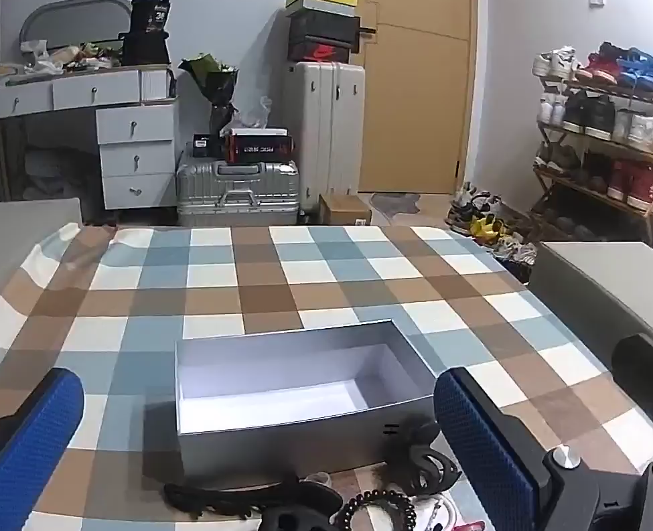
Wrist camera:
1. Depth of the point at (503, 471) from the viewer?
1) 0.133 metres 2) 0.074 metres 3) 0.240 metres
2) 0.074 metres
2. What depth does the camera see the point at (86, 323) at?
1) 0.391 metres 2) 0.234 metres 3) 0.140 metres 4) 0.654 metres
1) 0.391 metres
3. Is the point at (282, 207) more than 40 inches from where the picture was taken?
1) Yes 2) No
1) Yes
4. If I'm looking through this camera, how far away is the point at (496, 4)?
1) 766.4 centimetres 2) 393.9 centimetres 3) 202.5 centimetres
3) 202.5 centimetres
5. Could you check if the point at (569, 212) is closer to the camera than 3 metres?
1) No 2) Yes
2) Yes
